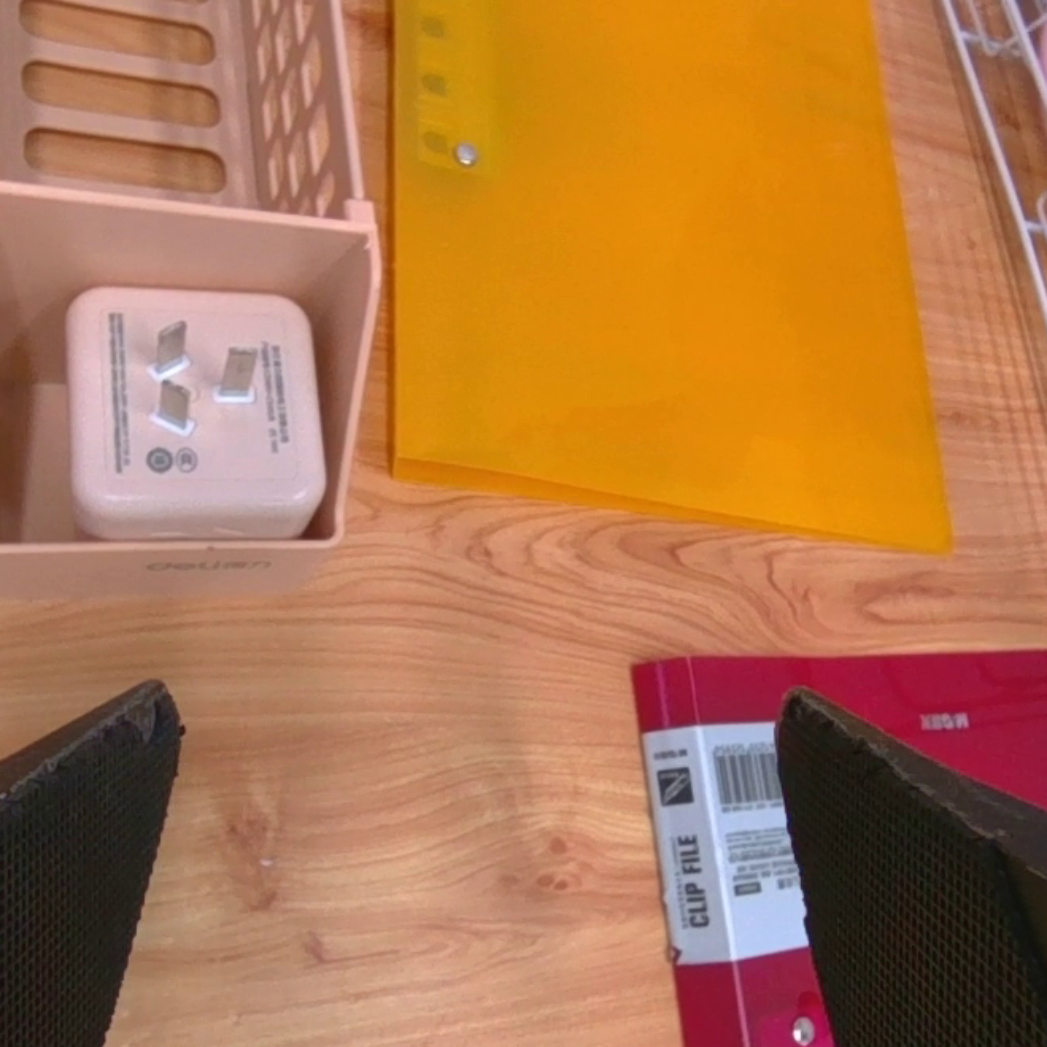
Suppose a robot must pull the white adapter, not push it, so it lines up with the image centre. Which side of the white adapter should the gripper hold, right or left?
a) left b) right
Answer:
b
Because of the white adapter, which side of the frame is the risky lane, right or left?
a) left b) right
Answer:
a
